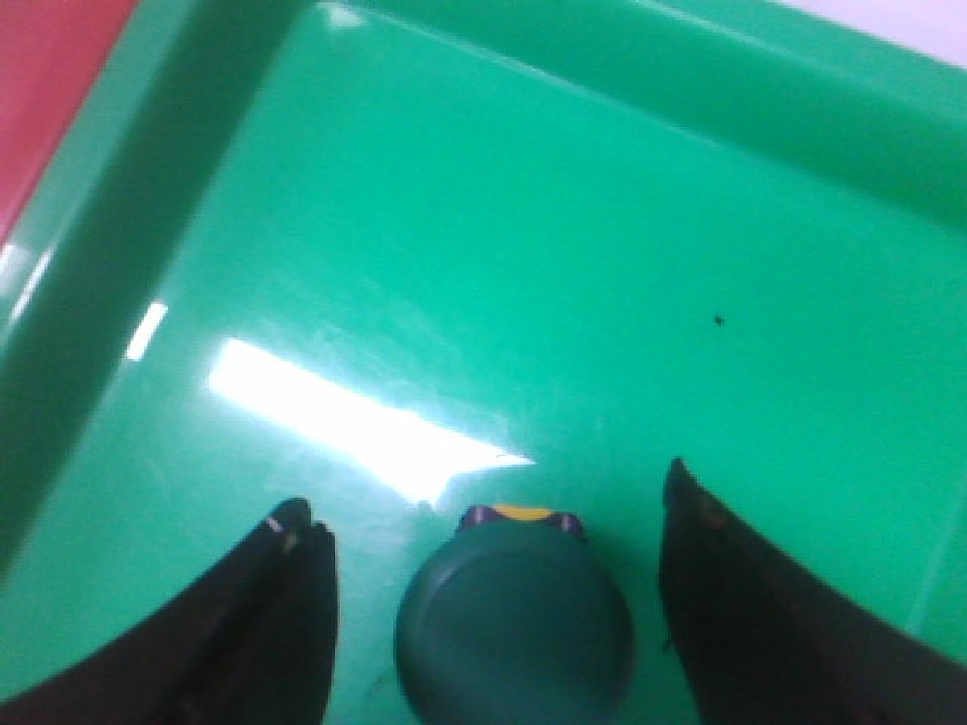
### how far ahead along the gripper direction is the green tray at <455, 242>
0.11 m.

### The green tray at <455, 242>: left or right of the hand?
Left.

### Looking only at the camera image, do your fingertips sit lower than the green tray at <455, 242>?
Yes.

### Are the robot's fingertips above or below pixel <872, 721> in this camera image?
Above.

